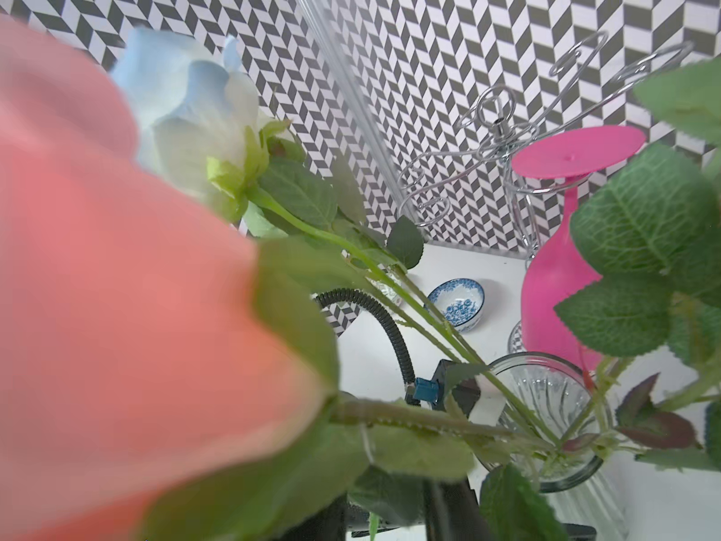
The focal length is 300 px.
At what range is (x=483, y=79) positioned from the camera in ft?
1.61

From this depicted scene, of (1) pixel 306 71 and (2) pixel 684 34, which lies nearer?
(2) pixel 684 34

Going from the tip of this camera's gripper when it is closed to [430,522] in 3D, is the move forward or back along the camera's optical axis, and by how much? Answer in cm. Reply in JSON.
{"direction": "back", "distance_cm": 3.5}

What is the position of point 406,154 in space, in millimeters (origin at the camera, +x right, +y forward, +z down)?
(112, 743, -262)

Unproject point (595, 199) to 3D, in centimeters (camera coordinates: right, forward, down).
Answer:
(8.8, 11.8, -2.5)

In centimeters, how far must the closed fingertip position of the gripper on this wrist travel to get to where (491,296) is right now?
57.0

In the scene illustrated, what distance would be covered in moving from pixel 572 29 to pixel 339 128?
18.63 inches

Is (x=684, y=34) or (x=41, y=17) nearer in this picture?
(x=684, y=34)

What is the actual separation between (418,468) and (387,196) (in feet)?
2.78

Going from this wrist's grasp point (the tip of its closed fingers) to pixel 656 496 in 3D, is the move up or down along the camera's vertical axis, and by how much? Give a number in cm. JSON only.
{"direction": "down", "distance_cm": 15.9}

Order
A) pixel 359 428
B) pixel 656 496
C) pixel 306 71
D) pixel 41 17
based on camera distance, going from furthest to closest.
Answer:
1. pixel 306 71
2. pixel 41 17
3. pixel 656 496
4. pixel 359 428

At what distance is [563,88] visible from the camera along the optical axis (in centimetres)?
41.4

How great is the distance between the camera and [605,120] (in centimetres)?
39.6

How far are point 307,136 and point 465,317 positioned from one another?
50.5cm

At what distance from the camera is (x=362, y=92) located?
0.72m

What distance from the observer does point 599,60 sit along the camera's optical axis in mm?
371

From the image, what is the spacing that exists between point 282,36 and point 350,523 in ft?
2.46

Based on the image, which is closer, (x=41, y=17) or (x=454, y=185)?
(x=41, y=17)

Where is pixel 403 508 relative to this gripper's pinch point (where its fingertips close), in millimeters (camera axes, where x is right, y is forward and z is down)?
(8, -25, -1)

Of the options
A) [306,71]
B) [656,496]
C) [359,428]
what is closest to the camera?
[359,428]

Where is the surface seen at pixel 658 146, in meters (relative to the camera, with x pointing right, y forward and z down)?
(0.098, 0.104, -0.038)

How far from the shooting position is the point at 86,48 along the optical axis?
1.528 feet

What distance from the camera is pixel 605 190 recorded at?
11.4cm

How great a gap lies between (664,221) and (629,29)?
37.7 centimetres

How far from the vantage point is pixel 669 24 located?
0.32m

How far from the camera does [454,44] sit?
489 millimetres

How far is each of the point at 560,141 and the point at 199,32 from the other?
24.38 inches
